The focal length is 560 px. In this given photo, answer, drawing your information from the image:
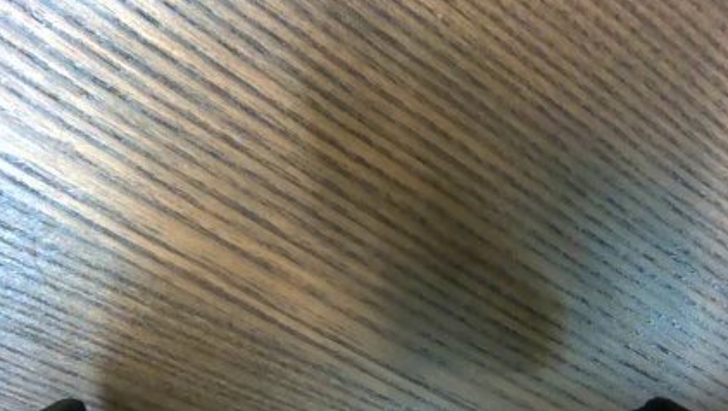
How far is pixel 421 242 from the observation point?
0.098 m

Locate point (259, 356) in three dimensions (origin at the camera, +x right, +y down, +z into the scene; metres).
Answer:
(-0.019, 0.028, 0.102)

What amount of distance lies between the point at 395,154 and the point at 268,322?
37 mm

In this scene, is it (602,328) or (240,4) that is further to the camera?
(602,328)

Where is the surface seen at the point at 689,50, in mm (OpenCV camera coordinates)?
(53, -25, 92)

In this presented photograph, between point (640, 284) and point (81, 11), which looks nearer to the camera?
point (81, 11)

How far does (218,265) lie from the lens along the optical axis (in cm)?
9.6

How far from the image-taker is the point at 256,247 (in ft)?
0.313

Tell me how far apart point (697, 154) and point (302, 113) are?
6.9cm

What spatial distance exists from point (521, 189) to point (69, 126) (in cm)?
7.4

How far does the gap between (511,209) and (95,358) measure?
0.078 meters

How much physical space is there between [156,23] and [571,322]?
0.290 ft

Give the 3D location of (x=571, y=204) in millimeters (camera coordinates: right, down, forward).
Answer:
(37, 0, 98)

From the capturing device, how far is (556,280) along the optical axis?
103 millimetres

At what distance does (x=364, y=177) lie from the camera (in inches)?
3.68

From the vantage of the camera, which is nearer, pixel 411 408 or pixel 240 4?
pixel 240 4

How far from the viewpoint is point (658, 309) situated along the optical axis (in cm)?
10.7

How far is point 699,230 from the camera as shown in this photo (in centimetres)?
10.2

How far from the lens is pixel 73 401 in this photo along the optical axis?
90 millimetres

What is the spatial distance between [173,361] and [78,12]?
59mm

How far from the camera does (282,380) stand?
0.104 metres
